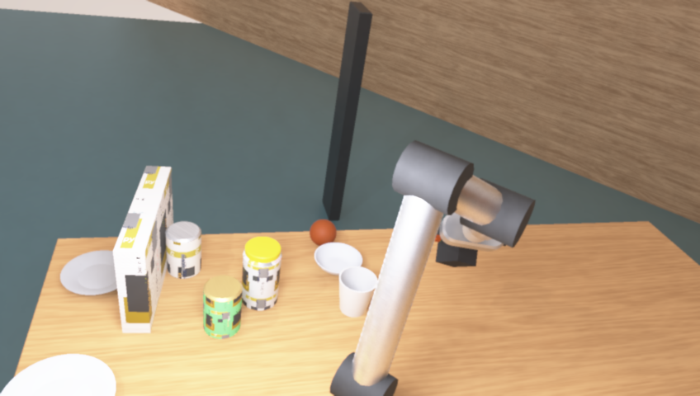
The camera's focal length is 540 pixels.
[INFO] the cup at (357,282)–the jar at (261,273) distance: 23.0 cm
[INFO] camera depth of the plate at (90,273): 117.8 cm
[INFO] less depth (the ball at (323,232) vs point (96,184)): the ball at (323,232)
